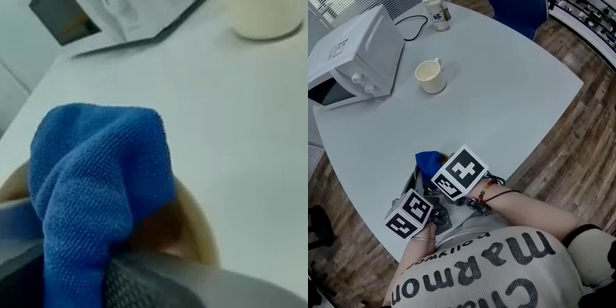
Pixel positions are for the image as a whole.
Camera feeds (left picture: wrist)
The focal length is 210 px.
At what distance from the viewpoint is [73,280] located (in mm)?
68

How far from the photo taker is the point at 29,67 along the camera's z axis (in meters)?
1.223

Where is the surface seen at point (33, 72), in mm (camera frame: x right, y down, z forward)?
(-832, -598, 1261)

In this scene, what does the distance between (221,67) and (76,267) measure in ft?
0.759

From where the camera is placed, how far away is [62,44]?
523 millimetres

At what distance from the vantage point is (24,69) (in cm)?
122.7

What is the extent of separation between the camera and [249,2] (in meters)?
0.194

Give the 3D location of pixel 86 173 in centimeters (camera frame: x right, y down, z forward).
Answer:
(-2.4, 0.7, 7.3)

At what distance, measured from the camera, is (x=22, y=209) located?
0.089 m

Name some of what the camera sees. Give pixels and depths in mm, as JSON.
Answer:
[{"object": "blue cloth", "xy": [89, 196], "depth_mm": 72}]

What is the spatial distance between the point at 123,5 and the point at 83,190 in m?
0.332

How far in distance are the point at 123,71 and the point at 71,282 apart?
0.325 meters

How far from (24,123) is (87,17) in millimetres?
275

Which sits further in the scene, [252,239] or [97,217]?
[252,239]

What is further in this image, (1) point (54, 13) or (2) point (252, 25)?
(1) point (54, 13)

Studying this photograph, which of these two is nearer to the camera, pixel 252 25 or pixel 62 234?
pixel 62 234

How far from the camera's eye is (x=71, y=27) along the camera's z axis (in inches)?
16.56

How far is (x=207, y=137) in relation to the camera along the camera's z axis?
0.176 metres
